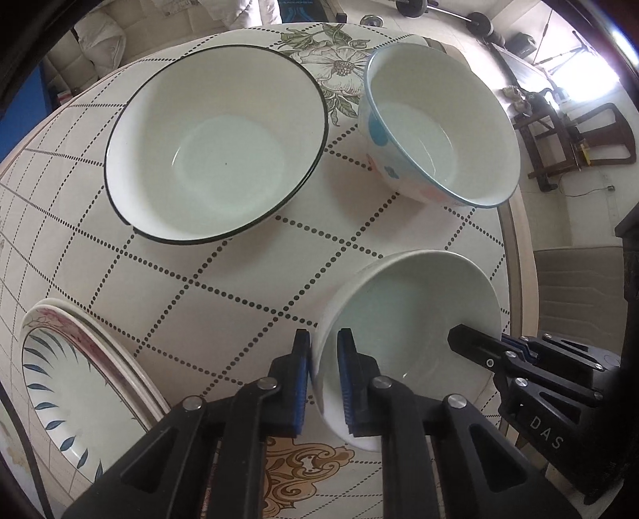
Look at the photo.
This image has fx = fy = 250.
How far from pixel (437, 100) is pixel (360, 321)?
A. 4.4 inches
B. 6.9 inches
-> B. 6.9 inches
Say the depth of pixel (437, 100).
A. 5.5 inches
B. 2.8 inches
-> A. 5.5 inches
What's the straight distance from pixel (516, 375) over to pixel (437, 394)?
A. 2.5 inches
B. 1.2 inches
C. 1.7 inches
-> A. 2.5 inches
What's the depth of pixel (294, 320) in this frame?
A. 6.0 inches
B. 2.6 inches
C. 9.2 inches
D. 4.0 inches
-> A. 6.0 inches
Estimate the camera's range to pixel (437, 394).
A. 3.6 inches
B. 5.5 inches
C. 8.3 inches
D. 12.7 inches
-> B. 5.5 inches
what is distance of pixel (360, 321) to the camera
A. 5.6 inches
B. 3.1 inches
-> A. 5.6 inches
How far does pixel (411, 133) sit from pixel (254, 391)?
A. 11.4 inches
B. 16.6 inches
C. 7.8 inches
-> C. 7.8 inches
